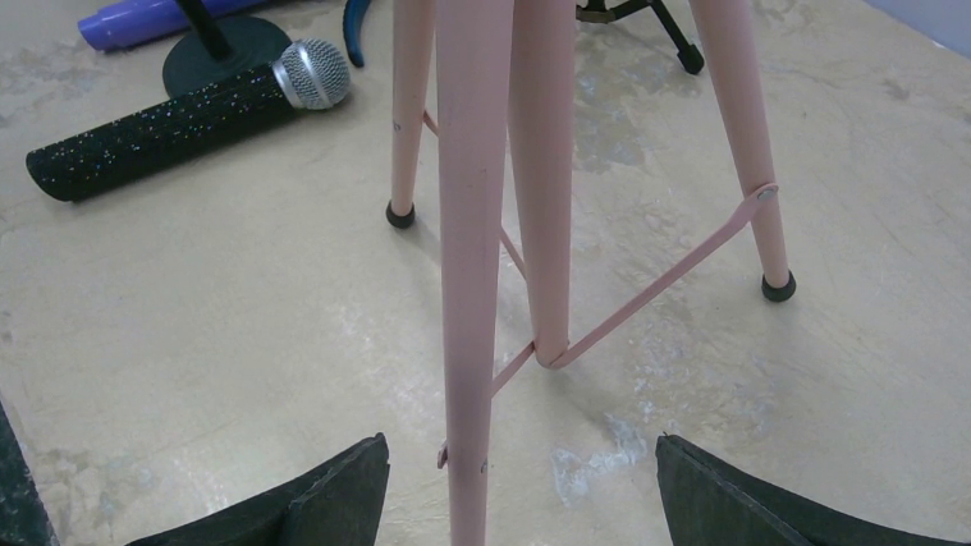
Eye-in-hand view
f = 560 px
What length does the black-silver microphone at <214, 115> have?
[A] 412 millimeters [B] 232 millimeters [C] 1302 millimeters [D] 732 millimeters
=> [B]
